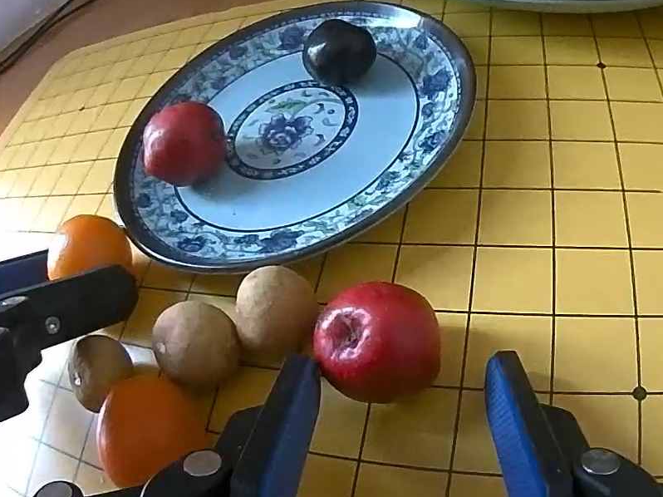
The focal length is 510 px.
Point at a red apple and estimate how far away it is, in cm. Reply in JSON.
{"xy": [378, 334], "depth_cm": 11.4}
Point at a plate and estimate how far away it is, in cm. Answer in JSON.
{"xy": [318, 161], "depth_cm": 18.3}
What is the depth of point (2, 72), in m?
0.373
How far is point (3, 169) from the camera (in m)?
0.248
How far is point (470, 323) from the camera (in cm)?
14.1
